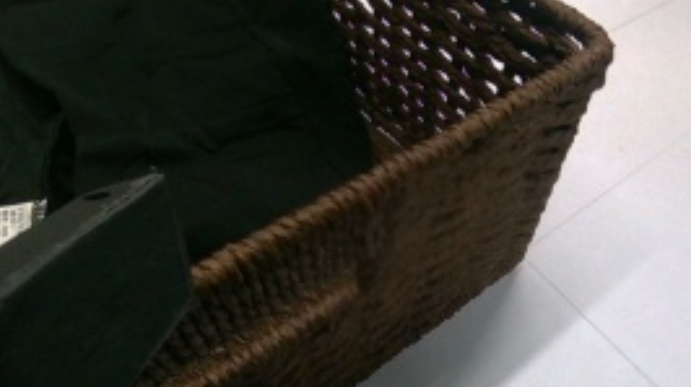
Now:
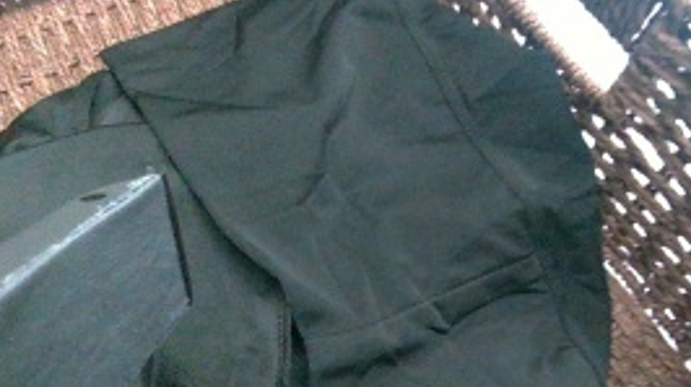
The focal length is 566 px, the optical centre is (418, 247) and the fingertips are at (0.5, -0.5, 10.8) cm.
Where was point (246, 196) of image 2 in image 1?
[42, 52]
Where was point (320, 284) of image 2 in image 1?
[96, 104]
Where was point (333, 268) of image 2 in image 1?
[114, 101]
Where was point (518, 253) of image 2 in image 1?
[277, 93]
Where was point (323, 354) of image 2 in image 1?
[89, 144]
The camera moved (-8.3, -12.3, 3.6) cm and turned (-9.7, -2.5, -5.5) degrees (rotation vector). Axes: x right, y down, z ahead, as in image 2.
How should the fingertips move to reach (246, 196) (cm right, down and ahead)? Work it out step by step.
In image 1: (42, 52)
Lens distortion: small
With the camera's turn undone = (42, 52) rotated by (9.7, 2.5, 5.5) degrees = (74, -93)
Parallax in y = -93 − 196 = -289 px
Pixels from centre = -93 − 247 = -340 px
Depth = (focal length × move down − pixels from centre × move ahead) ÷ parallax = (566 × (-12.3) − (-340) × 3.6) ÷ (-289) = (-6961.8 − (-1224)) ÷ (-289) = -5737.8 ÷ (-289) = 19.9 cm
Right of the camera = (x − centre x) × depth ÷ focal length = (246 − 418) × 19.9 ÷ 566 = -6.0 cm
Down from the camera = (y − centre y) × depth ÷ focal length = (196 − 247) × 19.9 ÷ 566 = -1.8 cm
From the fingertips = (right, down, depth) − fingertips = (-6.0, -1.8, 19.9) − (0.5, -0.5, 10.8) = (-6.5, -1.3, 9.1) cm
Between the fingers? no
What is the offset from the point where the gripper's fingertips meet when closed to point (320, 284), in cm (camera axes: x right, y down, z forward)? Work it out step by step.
In image 1: (96, 104)
Lens distortion: small
With the camera's turn undone = (96, 104) rotated by (9.7, 2.5, 5.5) degrees = (129, -30)
Parallax in y = -30 − 284 = -314 px
Pixels from centre = -30 − 247 = -277 px
Depth = (focal length × move down − pixels from centre × move ahead) ÷ parallax = (566 × (-12.3) − (-277) × 3.6) ÷ (-314) = (-6961.8 − (-997.2)) ÷ (-314) = -5964.6 ÷ (-314) = 19.0 cm
Right of the camera = (x − centre x) × depth ÷ focal length = (320 − 418) × 19.0 ÷ 566 = -3.3 cm
Down from the camera = (y − centre y) × depth ÷ focal length = (284 − 247) × 19.0 ÷ 566 = 1.2 cm
From the fingertips = (right, down, depth) − fingertips = (-3.3, 1.2, 19.0) − (0.5, -0.5, 10.8) = (-3.8, 1.7, 8.2) cm
Between the fingers? no
